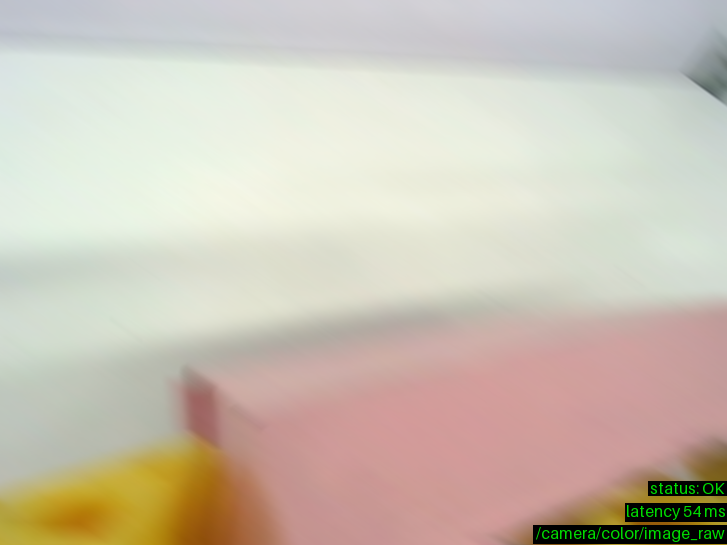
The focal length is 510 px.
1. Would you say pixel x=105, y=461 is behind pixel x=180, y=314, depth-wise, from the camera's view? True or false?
false
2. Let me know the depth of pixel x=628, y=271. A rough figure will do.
around 34 cm
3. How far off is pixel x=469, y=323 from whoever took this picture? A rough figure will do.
around 28 cm
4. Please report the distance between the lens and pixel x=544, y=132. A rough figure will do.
around 44 cm
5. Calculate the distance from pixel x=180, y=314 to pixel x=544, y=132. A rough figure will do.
around 35 cm
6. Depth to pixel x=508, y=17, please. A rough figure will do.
around 50 cm
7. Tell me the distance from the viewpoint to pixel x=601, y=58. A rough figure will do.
around 58 cm
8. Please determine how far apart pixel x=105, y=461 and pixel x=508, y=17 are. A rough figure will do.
around 51 cm
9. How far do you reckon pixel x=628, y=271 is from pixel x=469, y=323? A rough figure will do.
around 14 cm
